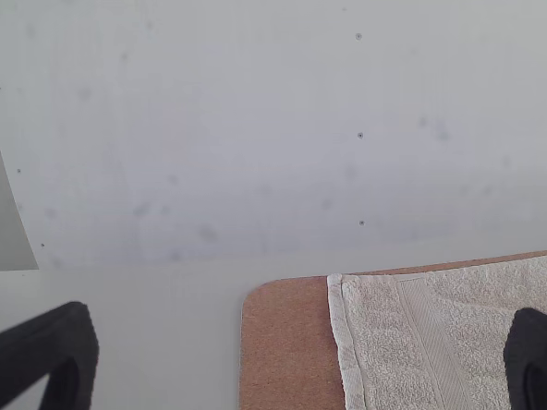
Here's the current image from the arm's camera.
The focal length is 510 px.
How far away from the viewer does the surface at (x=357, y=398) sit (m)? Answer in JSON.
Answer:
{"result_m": 0.333}
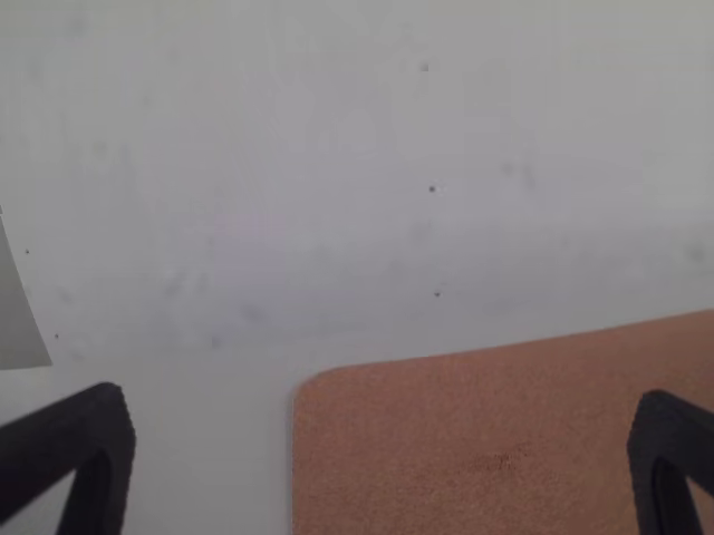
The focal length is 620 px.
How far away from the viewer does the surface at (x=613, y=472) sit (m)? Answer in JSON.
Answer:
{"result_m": 0.343}
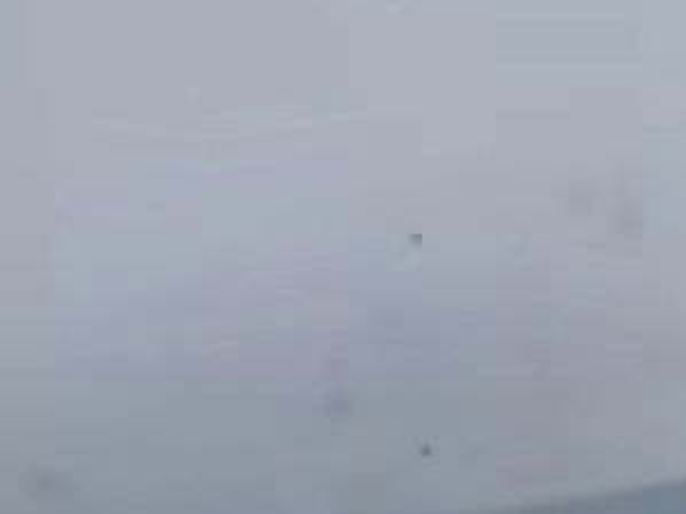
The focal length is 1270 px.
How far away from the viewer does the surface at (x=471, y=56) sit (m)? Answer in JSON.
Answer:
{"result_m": 0.557}
